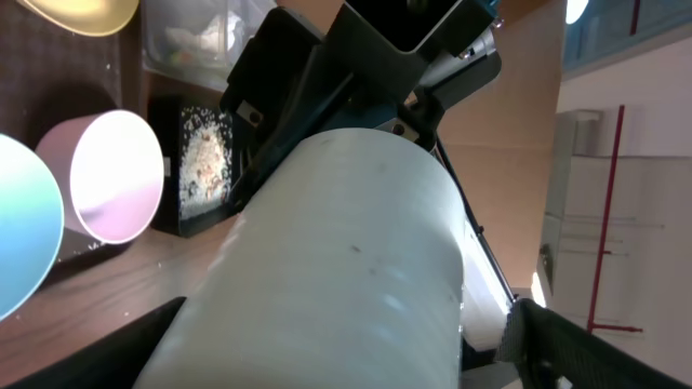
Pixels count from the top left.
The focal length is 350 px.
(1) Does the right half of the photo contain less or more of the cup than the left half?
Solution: less
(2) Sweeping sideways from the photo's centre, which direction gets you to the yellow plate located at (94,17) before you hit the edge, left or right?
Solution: left
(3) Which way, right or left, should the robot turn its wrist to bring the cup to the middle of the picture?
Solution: left
